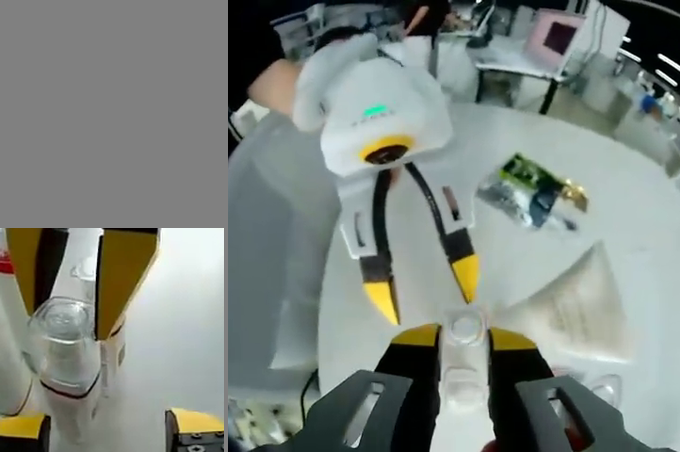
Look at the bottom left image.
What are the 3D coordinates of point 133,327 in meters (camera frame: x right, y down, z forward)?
(0.025, -0.014, 0.282)

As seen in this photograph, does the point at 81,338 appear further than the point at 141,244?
Yes

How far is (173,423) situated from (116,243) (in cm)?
8.0

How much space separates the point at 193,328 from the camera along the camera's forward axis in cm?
27.7

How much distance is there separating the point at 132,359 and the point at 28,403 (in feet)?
0.370

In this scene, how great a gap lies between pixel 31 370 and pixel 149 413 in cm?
10.8

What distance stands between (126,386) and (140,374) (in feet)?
0.066

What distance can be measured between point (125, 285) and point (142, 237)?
1.9 cm

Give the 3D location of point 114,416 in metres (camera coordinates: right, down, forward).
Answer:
(0.003, 0.065, 0.199)

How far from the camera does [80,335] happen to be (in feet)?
0.347

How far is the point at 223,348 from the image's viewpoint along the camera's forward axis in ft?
0.821

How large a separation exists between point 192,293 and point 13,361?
0.265 metres

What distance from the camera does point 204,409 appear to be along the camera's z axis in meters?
0.198

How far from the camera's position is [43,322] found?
0.351ft

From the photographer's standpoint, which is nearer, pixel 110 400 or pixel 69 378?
pixel 69 378

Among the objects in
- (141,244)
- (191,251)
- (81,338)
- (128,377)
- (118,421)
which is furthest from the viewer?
(191,251)

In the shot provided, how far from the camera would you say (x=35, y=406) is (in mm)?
194

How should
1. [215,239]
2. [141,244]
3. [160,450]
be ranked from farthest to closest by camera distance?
[215,239] > [160,450] > [141,244]

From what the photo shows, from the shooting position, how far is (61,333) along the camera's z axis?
0.346ft

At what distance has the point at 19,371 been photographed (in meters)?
0.163

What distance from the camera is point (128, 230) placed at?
81mm

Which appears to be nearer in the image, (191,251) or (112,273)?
(112,273)

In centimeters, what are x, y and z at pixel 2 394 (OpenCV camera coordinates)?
(-7.2, 3.9, 15.0)
